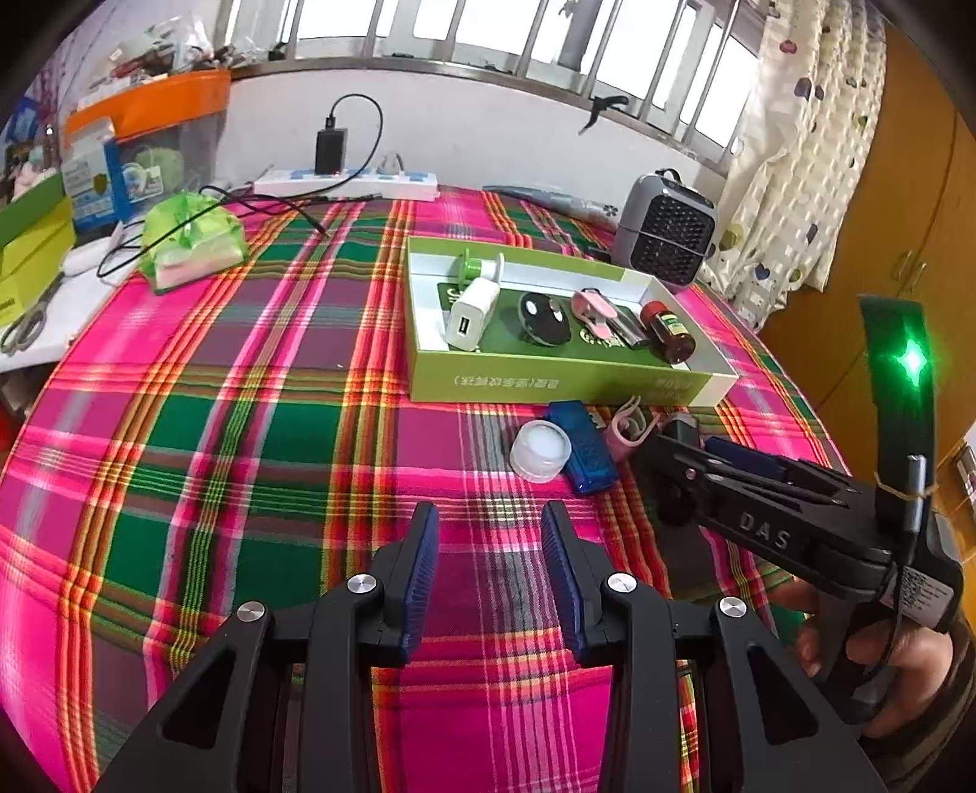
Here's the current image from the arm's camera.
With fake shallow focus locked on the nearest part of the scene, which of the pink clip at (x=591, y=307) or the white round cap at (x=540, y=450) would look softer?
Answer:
The pink clip.
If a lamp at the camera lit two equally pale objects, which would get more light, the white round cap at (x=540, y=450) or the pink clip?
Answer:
The white round cap.
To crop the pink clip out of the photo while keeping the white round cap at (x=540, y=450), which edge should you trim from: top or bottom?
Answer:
Top.
